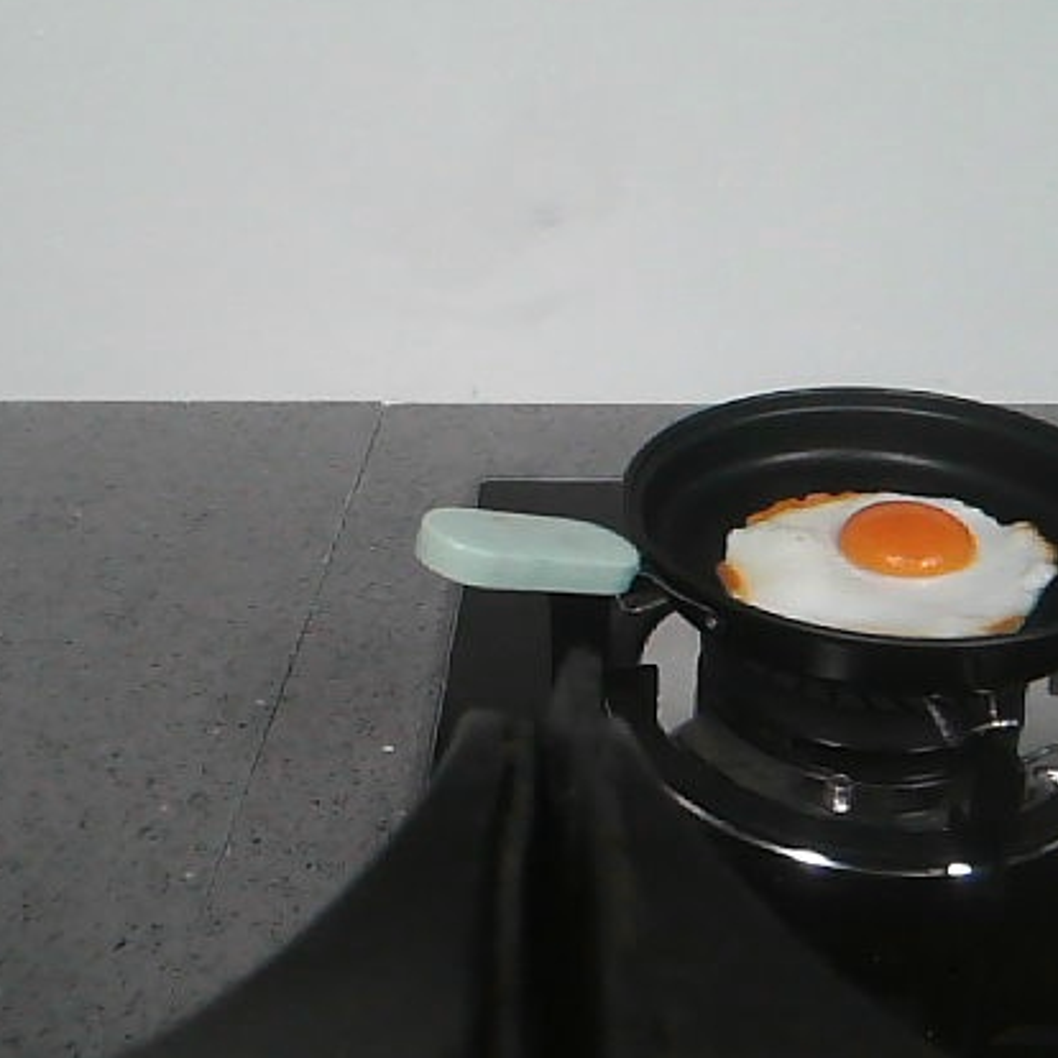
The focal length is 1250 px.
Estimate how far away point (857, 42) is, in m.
0.59
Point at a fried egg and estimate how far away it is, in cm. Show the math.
Location: (865, 560)
Edges: (727, 545), (1049, 581)
Size in the image = √((1049 − 727)² + (581 − 545)²) = 324 px
Real size ≈ 10.0 cm
Depth = focal length × real size / size in the image = 1250 × 10.0 / 324 = 38.6 cm
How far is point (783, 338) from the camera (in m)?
0.67
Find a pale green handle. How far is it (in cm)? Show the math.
Location: (479, 548)
Edges: (417, 541), (636, 563)
Size in the image = √((636 − 417)² + (563 − 541)²) = 220 px
Real size ≈ 6.1 cm
Depth = focal length × real size / size in the image = 1250 × 6.1 / 220 = 34.7 cm
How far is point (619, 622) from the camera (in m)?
0.43
